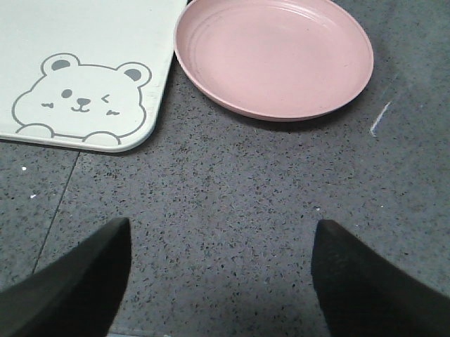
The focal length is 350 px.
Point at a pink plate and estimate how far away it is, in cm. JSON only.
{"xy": [274, 60], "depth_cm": 36.7}
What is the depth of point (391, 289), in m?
0.08
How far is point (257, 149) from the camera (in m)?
0.31
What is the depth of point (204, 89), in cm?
30.3
